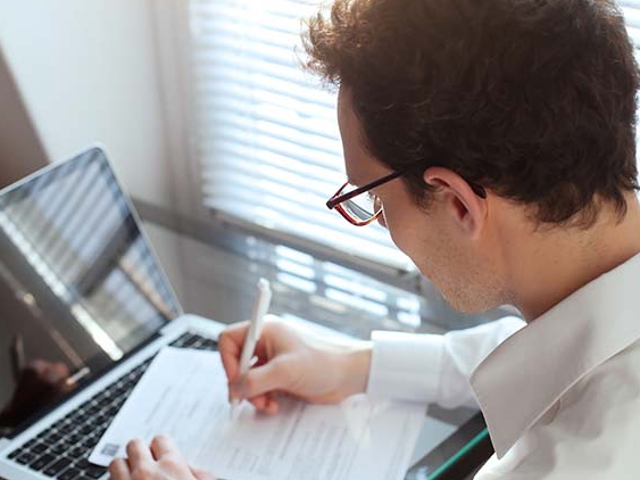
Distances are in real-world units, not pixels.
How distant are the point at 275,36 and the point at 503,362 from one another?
867mm

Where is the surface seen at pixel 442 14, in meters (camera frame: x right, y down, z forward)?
(0.11, -0.20, 1.04)

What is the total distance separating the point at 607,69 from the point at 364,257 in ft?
2.55

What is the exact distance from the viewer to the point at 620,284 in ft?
3.56

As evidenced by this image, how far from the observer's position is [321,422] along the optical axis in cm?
144

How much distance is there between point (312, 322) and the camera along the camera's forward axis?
66.2 inches

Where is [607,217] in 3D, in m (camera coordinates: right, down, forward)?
(0.27, -0.02, 1.11)

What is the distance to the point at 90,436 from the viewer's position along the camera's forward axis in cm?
145

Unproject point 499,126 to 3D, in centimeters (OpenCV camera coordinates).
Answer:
(16, -10, 104)

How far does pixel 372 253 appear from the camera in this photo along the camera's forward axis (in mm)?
1831

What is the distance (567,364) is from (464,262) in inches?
5.6

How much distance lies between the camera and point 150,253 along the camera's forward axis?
1691 mm

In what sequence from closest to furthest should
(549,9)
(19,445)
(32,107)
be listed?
(549,9)
(19,445)
(32,107)

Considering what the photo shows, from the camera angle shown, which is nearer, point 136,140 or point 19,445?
point 19,445

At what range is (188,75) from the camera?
202cm

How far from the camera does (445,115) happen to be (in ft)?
3.44

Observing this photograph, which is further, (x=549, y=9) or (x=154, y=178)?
(x=154, y=178)

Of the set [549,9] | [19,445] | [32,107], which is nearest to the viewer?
[549,9]

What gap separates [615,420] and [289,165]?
3.34ft

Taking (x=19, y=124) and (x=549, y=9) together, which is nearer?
(x=549, y=9)

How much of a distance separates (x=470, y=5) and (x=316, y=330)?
2.25 feet

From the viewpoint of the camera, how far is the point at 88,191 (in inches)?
65.0

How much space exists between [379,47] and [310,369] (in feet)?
1.70
